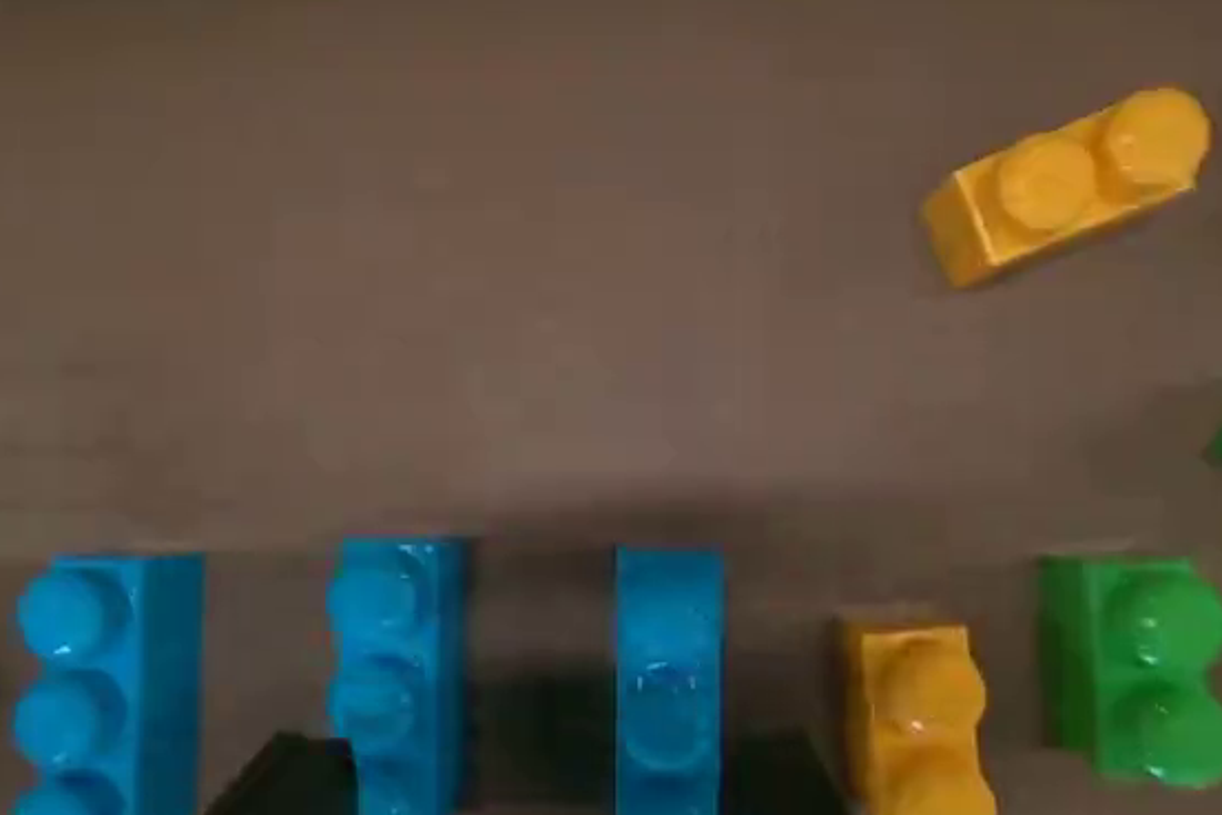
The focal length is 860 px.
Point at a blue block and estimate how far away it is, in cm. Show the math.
Location: (107, 725)
Edges: (16, 710), (200, 717)
Size in the image = √((200 − 16)² + (717 − 710)²) = 184 px
Physical size ≈ 5.9 cm
Distance = focal length × physical size ÷ size in the image = 860 × 5.9 ÷ 184 = 27.6 cm
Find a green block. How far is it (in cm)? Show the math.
Location: (1130, 627)
Edges: (1136, 561), (1142, 776)
Size in the image = √((1142 − 1136)² + (776 − 561)²) = 215 px
Physical size ≈ 6.1 cm
Distance = focal length × physical size ÷ size in the image = 860 × 6.1 ÷ 215 = 24.4 cm
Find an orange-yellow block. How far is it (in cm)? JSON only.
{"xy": [1070, 182], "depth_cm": 23.3}
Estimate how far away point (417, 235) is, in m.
0.30
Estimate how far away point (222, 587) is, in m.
0.30
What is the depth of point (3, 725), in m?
0.31
